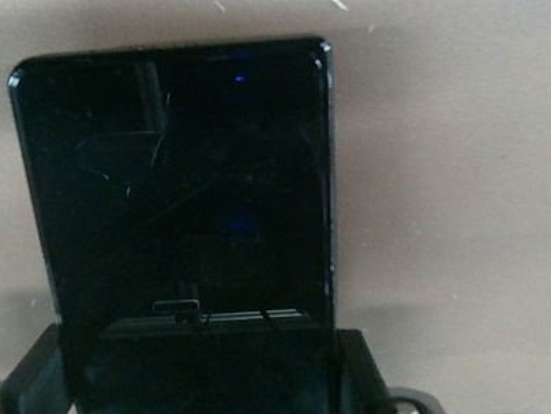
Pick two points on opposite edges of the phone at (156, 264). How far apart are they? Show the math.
Real size ≈ 6.6 cm
Edges: (48, 270), (331, 257)
Size in pixels = √((331 − 48)² + (270 − 257)²) = 283 px
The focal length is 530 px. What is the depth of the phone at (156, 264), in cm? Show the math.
Distance from the camera = focal length × real size ÷ size in pixels = 530 × 6.6 ÷ 283 = 12.4 cm
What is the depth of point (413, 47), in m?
0.13
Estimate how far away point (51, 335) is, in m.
0.14
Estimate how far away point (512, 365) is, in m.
0.16
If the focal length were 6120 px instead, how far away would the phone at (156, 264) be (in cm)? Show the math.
Distance from the camera = focal length × real size ÷ size in pixels = 6120 × 6.6 ÷ 283 = 142.7 cm
